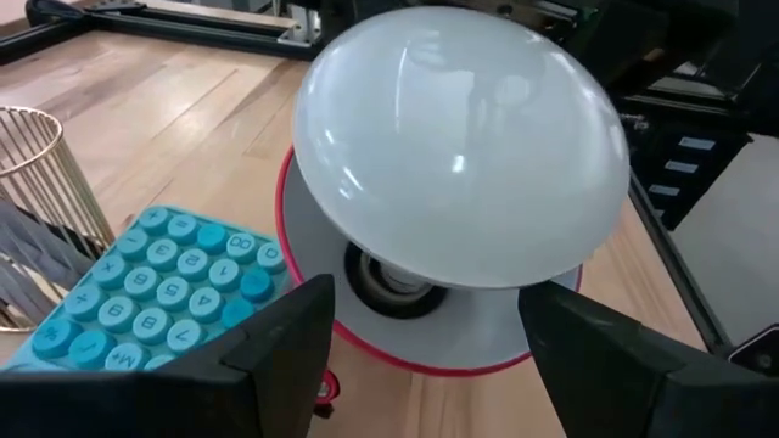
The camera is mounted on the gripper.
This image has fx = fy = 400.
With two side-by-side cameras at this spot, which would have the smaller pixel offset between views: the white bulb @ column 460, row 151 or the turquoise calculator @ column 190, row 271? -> the turquoise calculator
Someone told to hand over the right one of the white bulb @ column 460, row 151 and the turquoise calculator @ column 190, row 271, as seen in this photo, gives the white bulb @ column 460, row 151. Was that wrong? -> no
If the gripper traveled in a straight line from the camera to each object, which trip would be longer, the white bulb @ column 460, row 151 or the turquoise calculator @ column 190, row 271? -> the turquoise calculator
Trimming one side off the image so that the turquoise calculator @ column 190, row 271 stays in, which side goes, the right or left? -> right
